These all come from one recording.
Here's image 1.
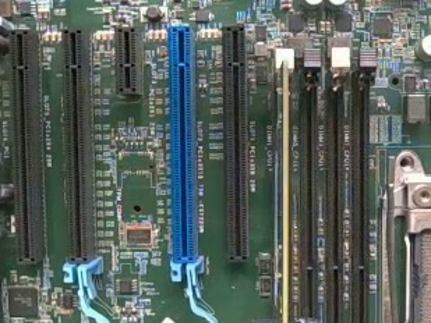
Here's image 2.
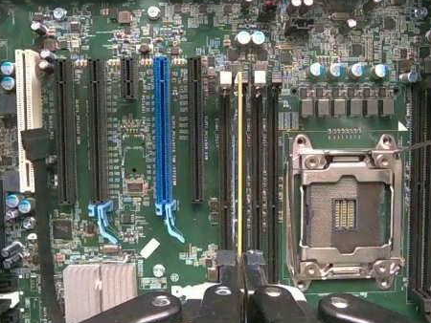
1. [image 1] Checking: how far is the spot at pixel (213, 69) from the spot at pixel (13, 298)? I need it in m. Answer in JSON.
{"estimate_m": 0.123}
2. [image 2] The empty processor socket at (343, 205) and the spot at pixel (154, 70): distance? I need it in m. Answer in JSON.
{"estimate_m": 0.148}
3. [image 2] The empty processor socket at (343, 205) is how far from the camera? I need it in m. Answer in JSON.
{"estimate_m": 0.245}
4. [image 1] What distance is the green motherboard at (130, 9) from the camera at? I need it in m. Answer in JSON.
{"estimate_m": 0.219}
